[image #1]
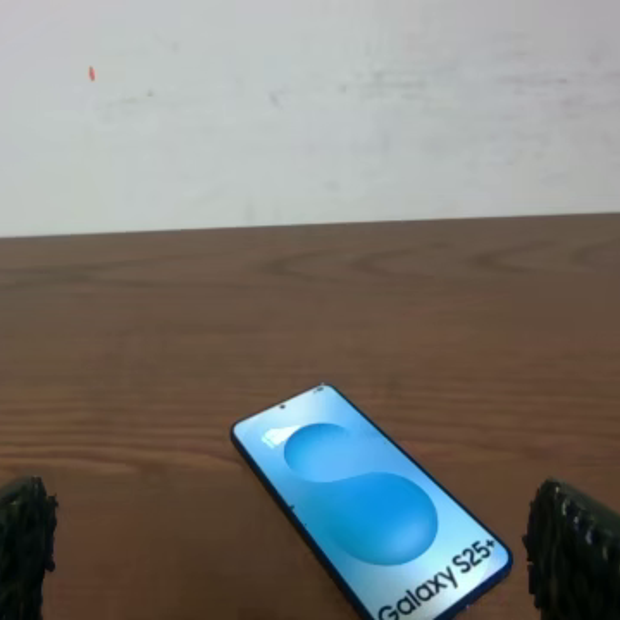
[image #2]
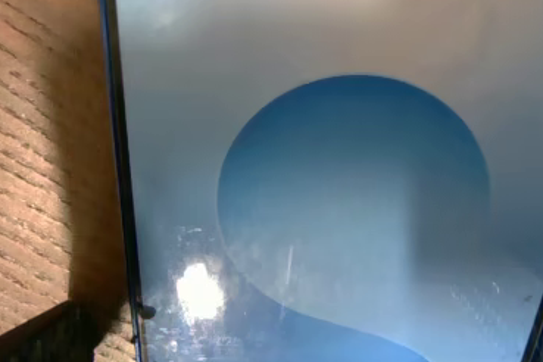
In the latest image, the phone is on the right.
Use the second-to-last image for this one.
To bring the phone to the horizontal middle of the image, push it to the left.
